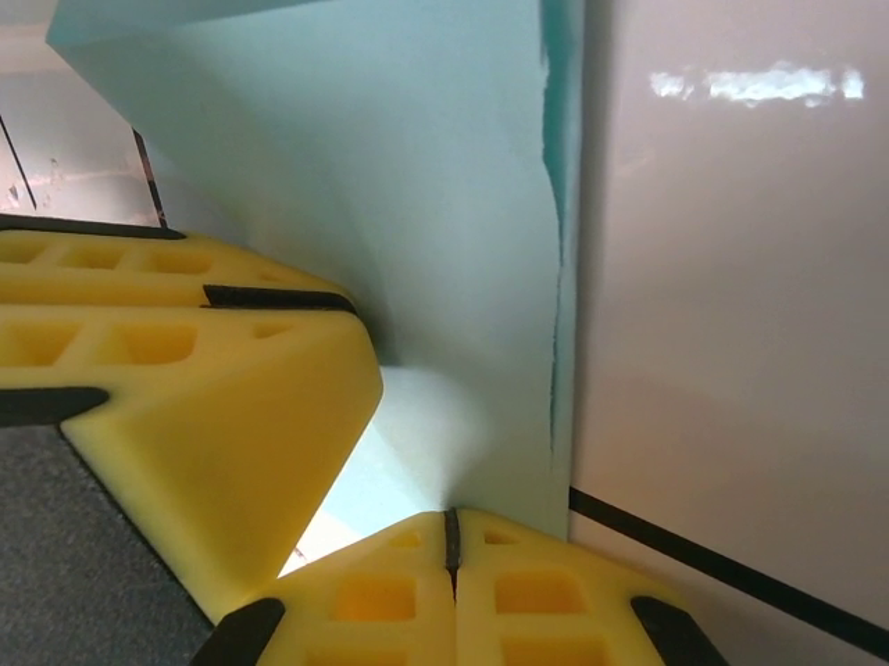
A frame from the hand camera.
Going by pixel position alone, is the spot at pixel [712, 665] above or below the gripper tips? In the image, the spot at pixel [712, 665] is below the gripper tips.
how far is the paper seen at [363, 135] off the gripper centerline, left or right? About 12 millimetres left, I think.
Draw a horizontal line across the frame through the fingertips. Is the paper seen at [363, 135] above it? Yes.
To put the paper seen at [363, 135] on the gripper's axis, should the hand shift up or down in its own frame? You'd move up.
